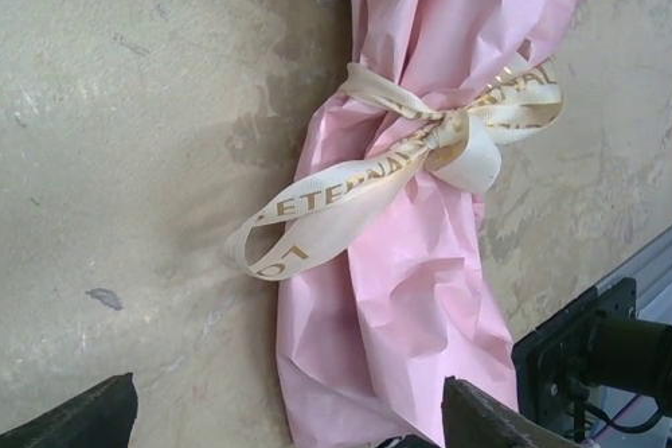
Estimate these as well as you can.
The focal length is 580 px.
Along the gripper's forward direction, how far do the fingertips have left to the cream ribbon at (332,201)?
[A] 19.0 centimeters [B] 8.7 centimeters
B

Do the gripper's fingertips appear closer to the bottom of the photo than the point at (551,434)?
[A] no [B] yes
A

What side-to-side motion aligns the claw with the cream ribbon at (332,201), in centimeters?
Right by 1.3 centimeters

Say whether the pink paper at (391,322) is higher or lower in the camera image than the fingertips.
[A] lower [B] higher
B

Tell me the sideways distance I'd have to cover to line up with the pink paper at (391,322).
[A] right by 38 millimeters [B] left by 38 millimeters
A

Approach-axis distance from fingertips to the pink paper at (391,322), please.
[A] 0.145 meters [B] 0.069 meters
B

